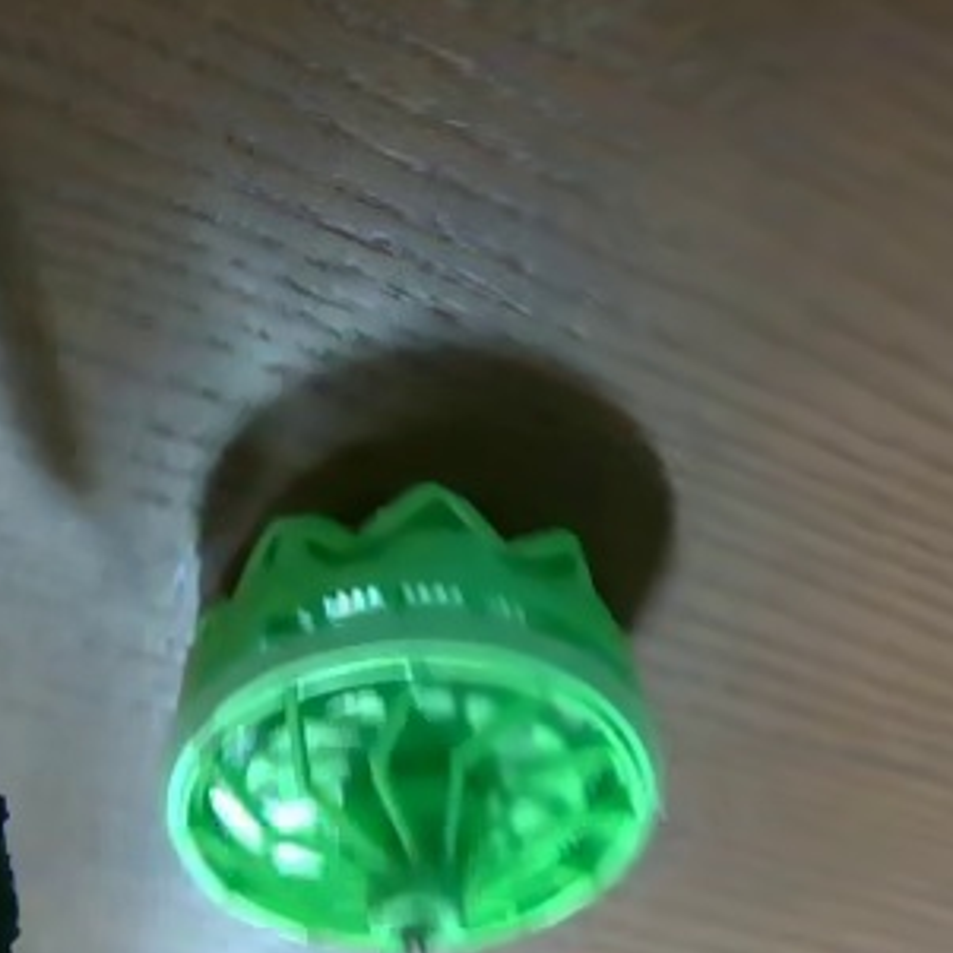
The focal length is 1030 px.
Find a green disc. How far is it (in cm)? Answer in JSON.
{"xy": [413, 789], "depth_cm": 9.6}
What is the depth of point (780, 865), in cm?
16.0
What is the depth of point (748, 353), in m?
0.10
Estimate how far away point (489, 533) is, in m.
0.11
